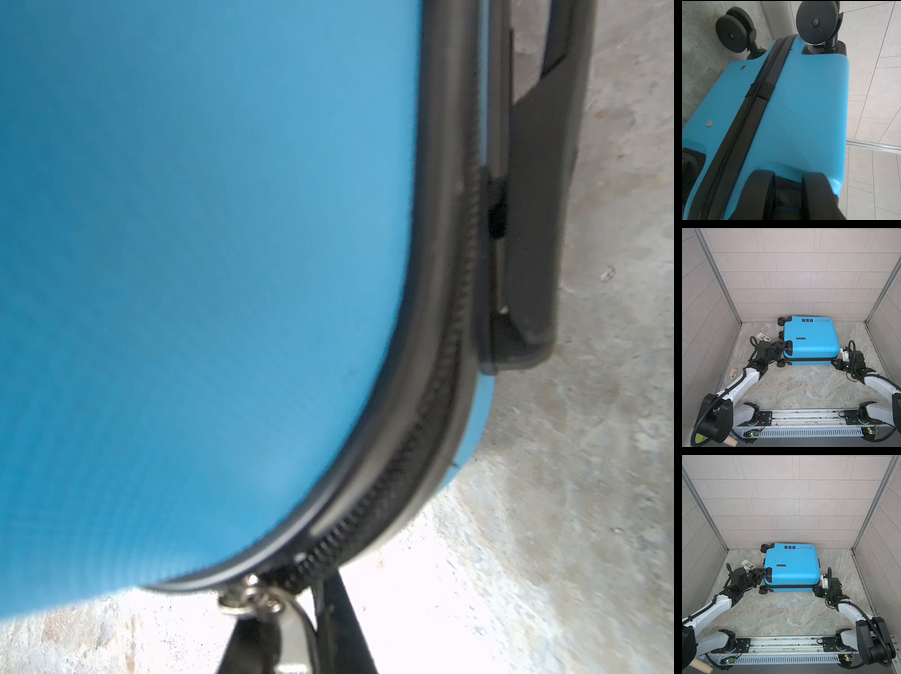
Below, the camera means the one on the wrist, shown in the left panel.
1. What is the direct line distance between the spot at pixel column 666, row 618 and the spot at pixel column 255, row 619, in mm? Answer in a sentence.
The distance from the spot at pixel column 666, row 618 to the spot at pixel column 255, row 619 is 123 mm.
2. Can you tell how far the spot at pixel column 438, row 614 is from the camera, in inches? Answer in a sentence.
The range from the camera to the spot at pixel column 438, row 614 is 5.7 in.
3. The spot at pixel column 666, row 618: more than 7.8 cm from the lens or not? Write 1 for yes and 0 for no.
1
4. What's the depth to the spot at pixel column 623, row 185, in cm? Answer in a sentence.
The z-distance from the camera to the spot at pixel column 623, row 185 is 15.1 cm.
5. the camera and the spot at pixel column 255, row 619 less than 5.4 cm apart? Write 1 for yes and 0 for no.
0
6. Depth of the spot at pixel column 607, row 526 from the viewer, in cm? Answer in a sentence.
The spot at pixel column 607, row 526 has a depth from the camera of 12.9 cm.
